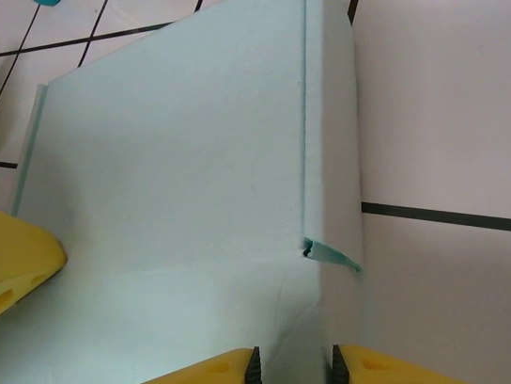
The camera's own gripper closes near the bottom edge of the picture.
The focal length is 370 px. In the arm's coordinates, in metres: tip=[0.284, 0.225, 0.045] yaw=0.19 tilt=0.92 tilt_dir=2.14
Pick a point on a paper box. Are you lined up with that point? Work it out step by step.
Paper box: at (177, 188)
Where the gripper would land if it went straight down: (296, 367)
Offset right in the image ≈ -0.041 m
Offset up in the image ≈ 0.057 m
Image right, in the arm's axes = (cos(yaw), sin(yaw)) = (cos(0.19), sin(0.19)) = (0.982, 0.189)
Image up, in the arm's axes = (-sin(yaw), cos(yaw)) = (-0.189, 0.982)
Move = offset right × image right + offset up × image up = -0.041 × (0.982, 0.189) + 0.057 × (-0.189, 0.982) = (-0.051, 0.048) m
New position = tip + move = (0.284, 0.225) + (-0.051, 0.048) = (0.233, 0.273) m
Length of the move = √((-0.051)² + 0.048²) = 0.070 m
Lined up (within 0.02 m)? 0.070 ≥ 0.02, so no
